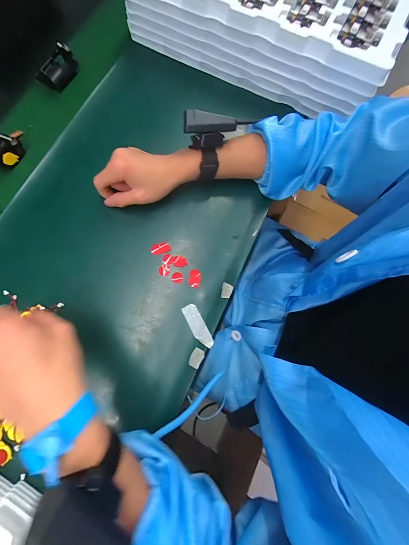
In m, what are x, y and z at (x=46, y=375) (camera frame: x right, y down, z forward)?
(-0.135, 0.083, 0.216)

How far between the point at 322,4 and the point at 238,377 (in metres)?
0.608

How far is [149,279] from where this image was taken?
0.366 metres

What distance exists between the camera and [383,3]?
1.111 feet

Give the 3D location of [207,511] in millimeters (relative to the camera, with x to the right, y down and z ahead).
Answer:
(-2, 210, 269)

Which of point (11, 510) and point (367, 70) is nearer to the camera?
point (11, 510)

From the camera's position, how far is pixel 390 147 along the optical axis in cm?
27.7

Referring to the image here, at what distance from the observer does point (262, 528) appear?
28.0 cm

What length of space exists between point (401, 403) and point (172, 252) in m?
0.301

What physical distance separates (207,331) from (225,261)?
0.337ft

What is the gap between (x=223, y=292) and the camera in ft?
1.226

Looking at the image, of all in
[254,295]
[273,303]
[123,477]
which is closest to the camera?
[123,477]

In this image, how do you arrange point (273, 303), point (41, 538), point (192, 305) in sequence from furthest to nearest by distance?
point (273, 303) → point (192, 305) → point (41, 538)

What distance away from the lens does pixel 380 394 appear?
0.315 meters

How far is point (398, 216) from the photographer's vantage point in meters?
0.269

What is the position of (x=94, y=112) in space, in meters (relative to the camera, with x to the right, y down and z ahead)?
(-0.205, -0.299, 0.409)

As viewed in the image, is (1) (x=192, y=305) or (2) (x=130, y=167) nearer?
(2) (x=130, y=167)

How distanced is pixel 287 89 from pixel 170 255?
333mm

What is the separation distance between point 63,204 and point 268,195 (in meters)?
0.314

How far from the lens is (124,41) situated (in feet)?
1.374

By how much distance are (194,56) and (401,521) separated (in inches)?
23.04

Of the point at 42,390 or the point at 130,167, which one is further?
the point at 130,167

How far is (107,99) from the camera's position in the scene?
0.407 meters
